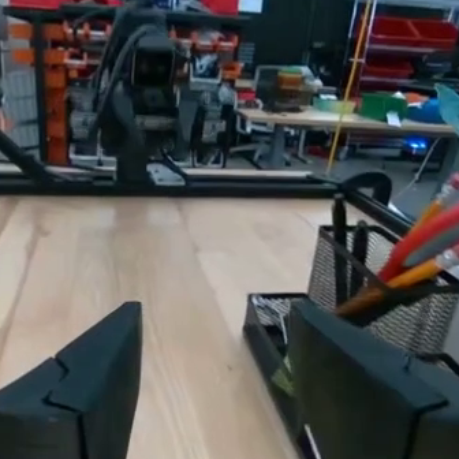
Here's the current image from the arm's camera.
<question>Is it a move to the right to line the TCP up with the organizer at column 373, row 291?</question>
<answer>Yep</answer>
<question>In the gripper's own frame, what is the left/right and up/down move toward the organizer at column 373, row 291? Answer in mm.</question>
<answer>right: 116, down: 69</answer>
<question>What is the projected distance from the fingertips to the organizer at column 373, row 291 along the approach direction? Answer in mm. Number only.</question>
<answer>151</answer>
